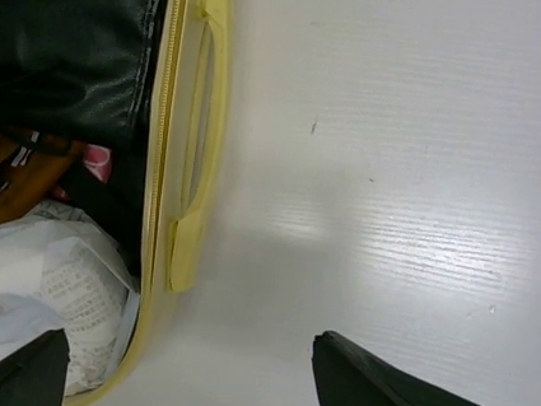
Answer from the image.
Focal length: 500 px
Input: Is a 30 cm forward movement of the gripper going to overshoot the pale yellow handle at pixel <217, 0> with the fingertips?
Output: Yes
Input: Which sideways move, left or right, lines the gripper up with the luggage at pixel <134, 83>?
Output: Left
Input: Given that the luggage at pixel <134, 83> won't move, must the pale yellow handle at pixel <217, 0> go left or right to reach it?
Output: Left
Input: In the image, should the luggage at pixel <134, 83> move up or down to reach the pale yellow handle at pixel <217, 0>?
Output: Up
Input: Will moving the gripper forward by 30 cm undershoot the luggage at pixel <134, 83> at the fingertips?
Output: No
